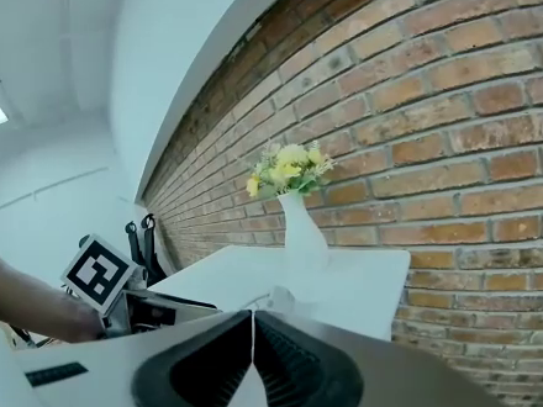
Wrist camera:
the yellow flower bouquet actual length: 16.9cm.
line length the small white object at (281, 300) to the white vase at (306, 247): 14.9cm.
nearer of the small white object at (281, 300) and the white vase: The small white object.
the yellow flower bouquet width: 9.9cm.
